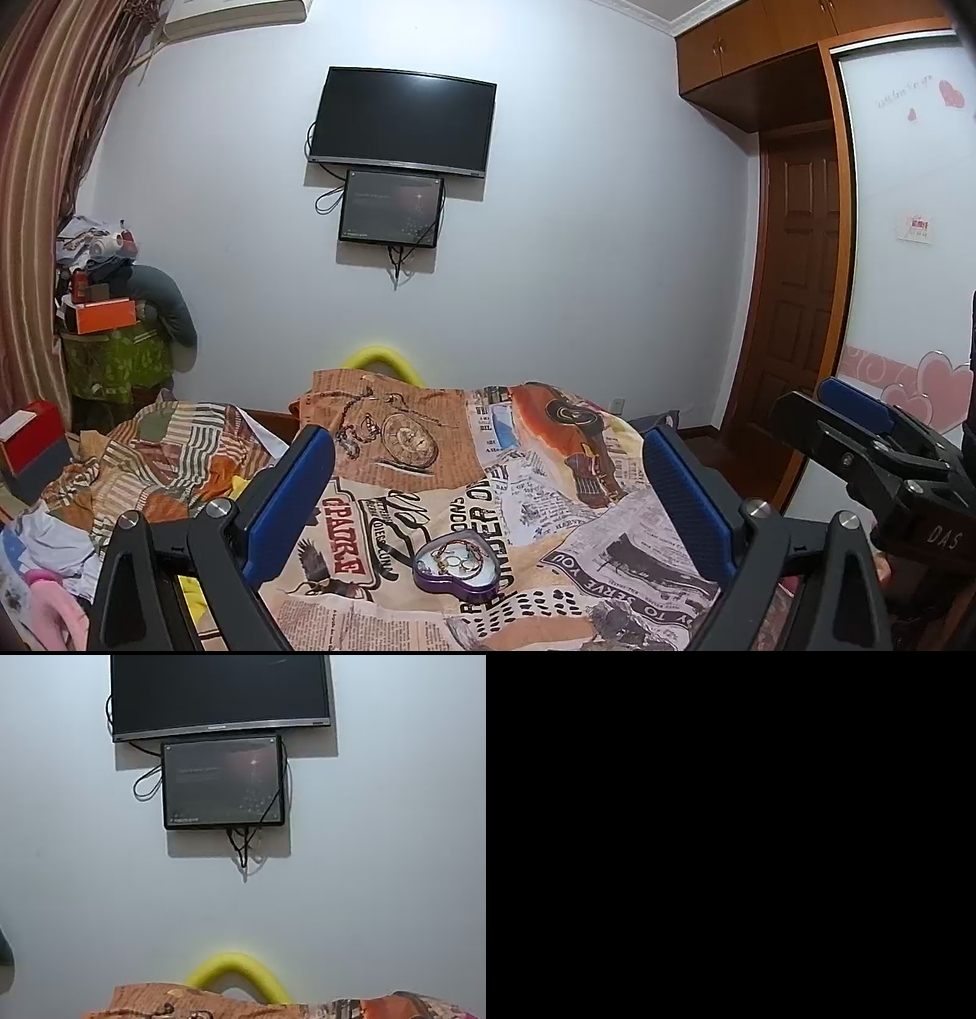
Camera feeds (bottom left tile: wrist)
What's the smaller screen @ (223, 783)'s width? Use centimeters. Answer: Roughly 41.1 cm.
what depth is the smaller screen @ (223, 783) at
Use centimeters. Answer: 149.7 cm, roughly.
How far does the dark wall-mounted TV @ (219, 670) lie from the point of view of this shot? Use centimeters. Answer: That's 144.5 cm.
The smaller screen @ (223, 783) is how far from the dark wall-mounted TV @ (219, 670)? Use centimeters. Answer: approx 38.6 cm
